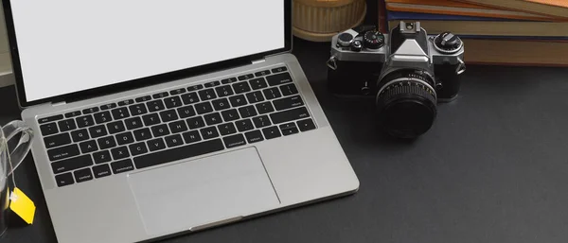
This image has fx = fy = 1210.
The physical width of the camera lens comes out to 0.06 meters.
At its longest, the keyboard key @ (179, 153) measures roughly 0.09 meters.
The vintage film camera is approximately 0.14 meters in width.
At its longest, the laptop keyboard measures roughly 0.27 meters.
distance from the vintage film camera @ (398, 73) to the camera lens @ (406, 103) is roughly 0.04 meters
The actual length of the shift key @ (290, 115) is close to 0.04 meters.
